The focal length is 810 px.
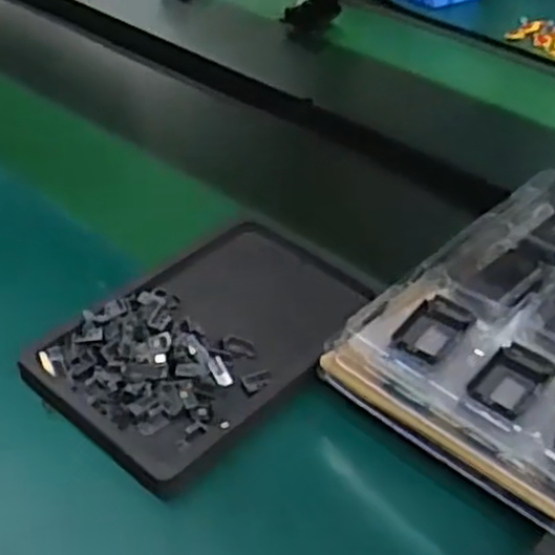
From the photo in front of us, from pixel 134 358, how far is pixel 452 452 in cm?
21.4

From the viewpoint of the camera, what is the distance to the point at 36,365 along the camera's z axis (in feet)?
1.81

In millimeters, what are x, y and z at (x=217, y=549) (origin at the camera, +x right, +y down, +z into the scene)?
(-36, 165, 479)

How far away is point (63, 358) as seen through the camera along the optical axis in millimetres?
553

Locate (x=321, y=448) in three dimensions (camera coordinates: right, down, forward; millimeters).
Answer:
(29, 112, 529)

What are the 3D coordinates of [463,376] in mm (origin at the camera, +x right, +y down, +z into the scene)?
(116, 63, 522)

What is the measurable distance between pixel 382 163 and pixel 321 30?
33.4 centimetres

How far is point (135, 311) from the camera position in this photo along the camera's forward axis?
1.903ft

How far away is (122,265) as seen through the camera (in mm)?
661

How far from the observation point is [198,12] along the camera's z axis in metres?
1.21

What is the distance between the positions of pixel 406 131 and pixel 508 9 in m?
0.47

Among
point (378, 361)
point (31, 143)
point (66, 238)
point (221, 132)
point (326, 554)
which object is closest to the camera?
point (326, 554)

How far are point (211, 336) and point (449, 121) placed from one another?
61.2 centimetres

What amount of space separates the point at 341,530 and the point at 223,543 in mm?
72

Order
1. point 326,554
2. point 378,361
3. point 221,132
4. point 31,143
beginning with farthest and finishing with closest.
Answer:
point 221,132, point 31,143, point 378,361, point 326,554

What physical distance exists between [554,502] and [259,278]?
0.28 metres

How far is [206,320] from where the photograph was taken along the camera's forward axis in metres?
0.62

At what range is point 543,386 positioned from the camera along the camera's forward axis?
52.5 cm

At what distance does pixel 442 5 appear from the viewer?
1.21m

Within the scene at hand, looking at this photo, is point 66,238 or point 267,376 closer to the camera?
point 267,376

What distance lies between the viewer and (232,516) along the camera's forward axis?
0.49 m

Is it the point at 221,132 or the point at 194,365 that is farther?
the point at 221,132

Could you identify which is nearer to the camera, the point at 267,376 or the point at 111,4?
the point at 267,376
